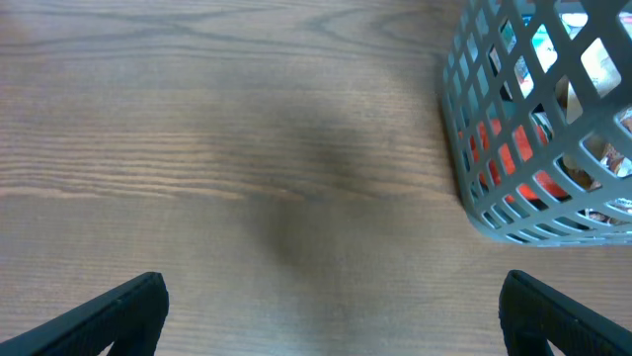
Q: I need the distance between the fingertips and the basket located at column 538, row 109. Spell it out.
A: Eighteen centimetres.
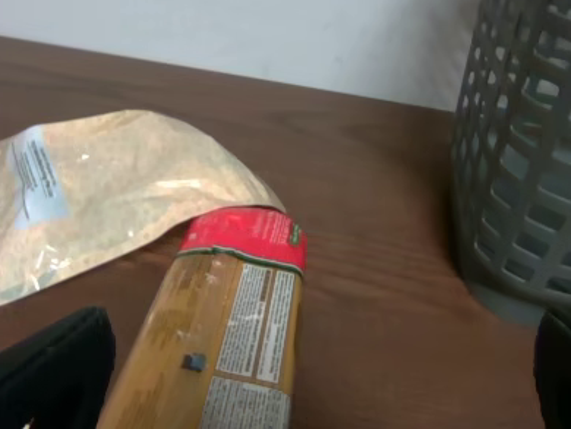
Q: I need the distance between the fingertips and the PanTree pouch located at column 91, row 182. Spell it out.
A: Twenty-eight centimetres.
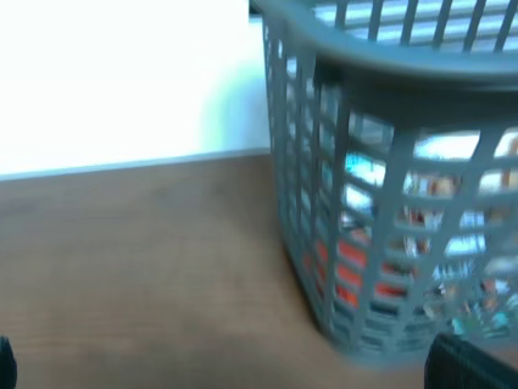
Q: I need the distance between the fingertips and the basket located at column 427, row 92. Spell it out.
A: Fourteen centimetres.
